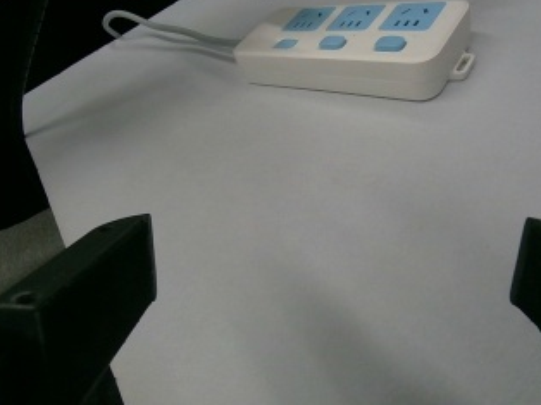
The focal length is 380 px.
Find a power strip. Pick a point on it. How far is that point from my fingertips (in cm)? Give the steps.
Where the fingertips would meet: at (323, 219), depth: about 11.2 cm
Power strip: at (376, 49), depth: about 22.8 cm
Forward = object depth - fingertip depth = 22.8 - 11.2 = 11.6 cm
Right of the fingertips: about 4.2 cm
Down from the fingertips: about -9.7 cm
Total distance = sqrt(forward^2 + right^2 + down^2) = sqrt(11.6^2 + 4.2^2 + (-9.7)^2) = 15.7 cm
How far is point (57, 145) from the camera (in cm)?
37.2
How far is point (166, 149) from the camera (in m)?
0.296
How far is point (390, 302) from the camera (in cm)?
15.8
